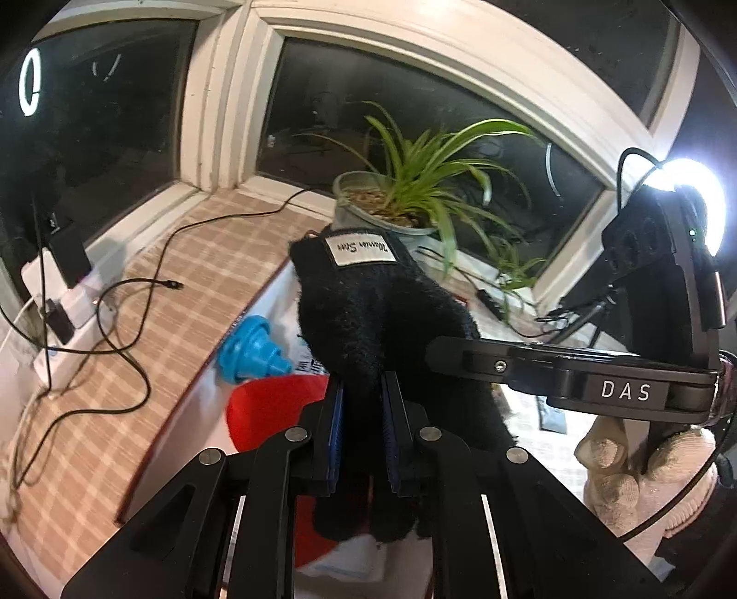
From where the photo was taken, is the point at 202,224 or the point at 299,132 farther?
the point at 299,132

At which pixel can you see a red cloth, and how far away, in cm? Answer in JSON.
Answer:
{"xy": [267, 409], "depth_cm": 14.6}

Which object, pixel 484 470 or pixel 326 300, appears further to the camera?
pixel 326 300

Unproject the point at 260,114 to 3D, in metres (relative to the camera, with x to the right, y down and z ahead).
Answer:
(-0.180, -0.341, 0.392)

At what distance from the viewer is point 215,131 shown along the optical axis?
1.181ft

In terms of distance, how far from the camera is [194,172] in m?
0.40

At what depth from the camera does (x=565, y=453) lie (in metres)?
0.31

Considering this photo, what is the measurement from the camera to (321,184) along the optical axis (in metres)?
0.49

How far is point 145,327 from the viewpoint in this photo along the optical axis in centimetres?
24.9

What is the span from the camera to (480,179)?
0.691 feet

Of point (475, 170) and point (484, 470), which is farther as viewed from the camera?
point (475, 170)

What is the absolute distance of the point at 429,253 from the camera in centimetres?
51.1

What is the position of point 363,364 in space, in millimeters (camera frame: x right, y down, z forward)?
(0, 23, 110)

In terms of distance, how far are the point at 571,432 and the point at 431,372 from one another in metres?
0.41

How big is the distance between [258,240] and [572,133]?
516 millimetres

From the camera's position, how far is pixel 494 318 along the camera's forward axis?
46.4cm

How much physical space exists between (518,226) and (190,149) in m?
0.61

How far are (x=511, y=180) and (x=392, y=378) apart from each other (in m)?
0.46
